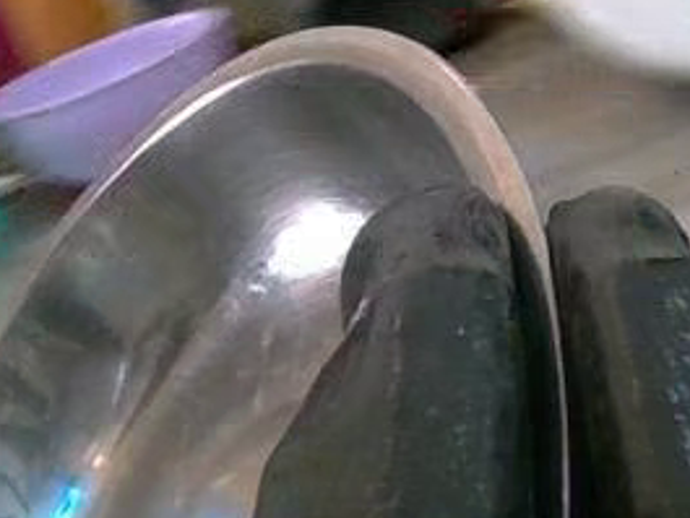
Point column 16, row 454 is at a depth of 0.203 metres.
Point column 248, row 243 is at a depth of 0.189 metres.
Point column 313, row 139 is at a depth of 0.168 metres.
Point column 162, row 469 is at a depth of 0.195 metres.
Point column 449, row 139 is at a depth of 0.115 metres.
